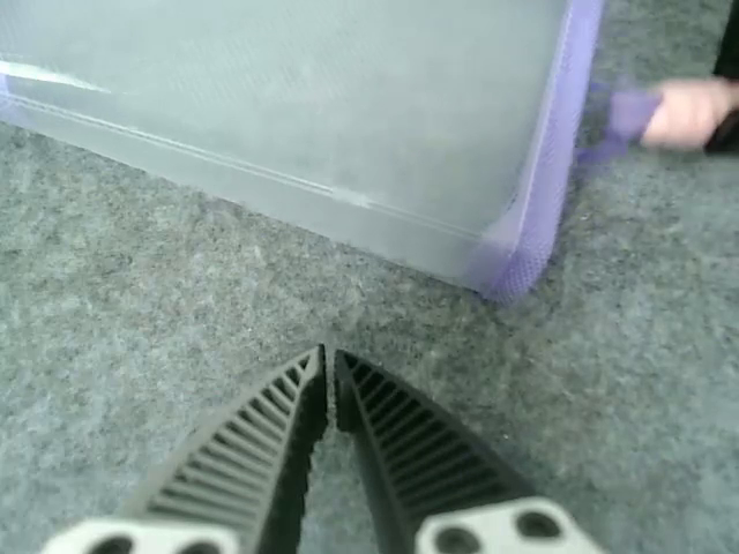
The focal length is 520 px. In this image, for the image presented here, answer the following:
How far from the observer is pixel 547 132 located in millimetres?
144

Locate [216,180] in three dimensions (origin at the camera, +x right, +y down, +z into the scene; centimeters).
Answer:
(-4.9, -3.1, 16.8)

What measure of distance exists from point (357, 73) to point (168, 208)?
78mm

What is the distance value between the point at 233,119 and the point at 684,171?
0.150 meters

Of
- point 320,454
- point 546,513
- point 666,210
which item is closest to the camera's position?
point 546,513

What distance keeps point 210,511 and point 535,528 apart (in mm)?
48

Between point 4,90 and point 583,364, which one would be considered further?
point 4,90

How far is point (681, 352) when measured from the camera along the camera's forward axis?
15.6 centimetres

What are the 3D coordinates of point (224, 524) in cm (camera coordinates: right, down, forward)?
(-2.1, 3.6, 7.7)

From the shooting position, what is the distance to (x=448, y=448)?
94mm

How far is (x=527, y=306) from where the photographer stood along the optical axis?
0.522 feet

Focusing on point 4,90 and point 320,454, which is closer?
point 320,454

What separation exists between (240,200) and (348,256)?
39mm

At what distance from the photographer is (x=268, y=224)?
0.539 feet

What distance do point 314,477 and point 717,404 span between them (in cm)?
11.8

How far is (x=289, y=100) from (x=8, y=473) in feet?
0.456

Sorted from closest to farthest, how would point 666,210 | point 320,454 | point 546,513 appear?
point 546,513
point 320,454
point 666,210

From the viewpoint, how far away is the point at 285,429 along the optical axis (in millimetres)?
100

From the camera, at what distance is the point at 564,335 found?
0.157 meters

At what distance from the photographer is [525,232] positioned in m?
0.137

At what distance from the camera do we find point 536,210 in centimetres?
13.9

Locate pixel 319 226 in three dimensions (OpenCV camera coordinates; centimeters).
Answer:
(-1.5, -1.6, 16.4)

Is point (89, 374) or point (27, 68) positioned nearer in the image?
point (89, 374)
